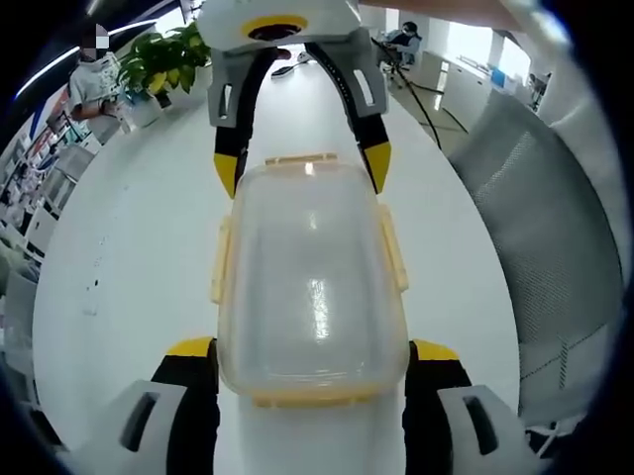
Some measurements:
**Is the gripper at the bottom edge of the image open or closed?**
The gripper is open, with its jaws spread apart on either side of the container.

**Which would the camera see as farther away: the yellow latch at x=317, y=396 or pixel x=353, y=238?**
Pixel x=353, y=238 is more distant.

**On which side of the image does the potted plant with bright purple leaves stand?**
Upper left, but its leaves are green.

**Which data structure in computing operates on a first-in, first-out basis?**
A queue

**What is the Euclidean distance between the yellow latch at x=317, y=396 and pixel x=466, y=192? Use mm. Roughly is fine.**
Around 309 millimetres.

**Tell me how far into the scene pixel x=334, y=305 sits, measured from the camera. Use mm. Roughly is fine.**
Around 104 millimetres.

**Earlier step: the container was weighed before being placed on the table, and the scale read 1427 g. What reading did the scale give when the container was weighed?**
1427 g

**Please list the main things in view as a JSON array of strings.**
["translucent container", "yellow latches", "gripper jaws with yellow parts", "white table", "potted plant", "grey mesh chair", "dark cable", "people"]

